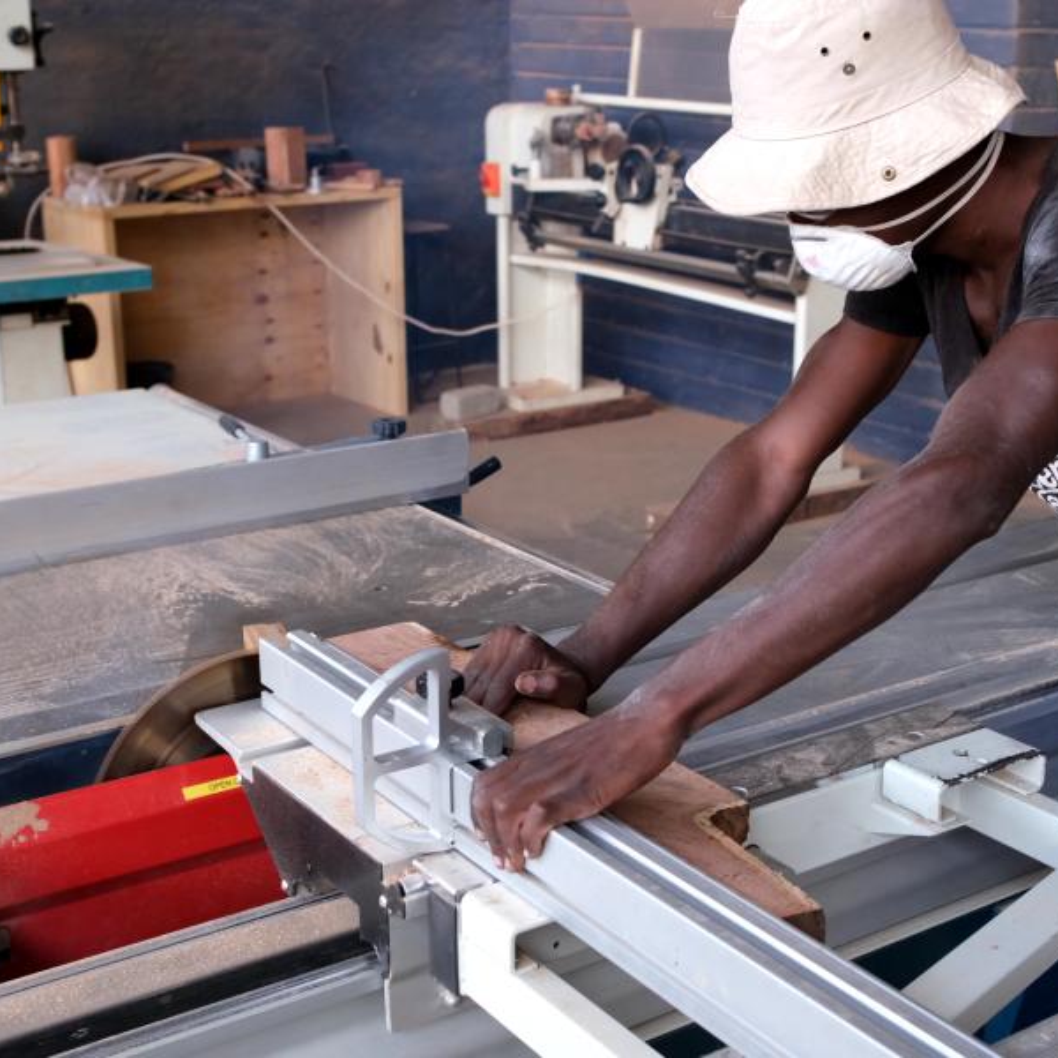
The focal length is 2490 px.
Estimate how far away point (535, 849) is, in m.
2.073
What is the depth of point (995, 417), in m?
2.144
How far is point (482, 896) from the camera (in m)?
2.078
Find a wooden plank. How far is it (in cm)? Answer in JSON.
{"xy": [649, 808], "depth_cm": 217.8}
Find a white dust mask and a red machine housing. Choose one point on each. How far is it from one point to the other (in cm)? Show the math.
White dust mask: pixel (873, 253), depth ≈ 232.3 cm
Red machine housing: pixel (111, 866), depth ≈ 236.4 cm
Gap across the image ≈ 92.1 cm
Depth gap = 236.4 - 232.3 = 4.1 cm
Distance = √(gap across the image² + depth gap²) = √(92.1² + 4.1²) = 92.2 cm
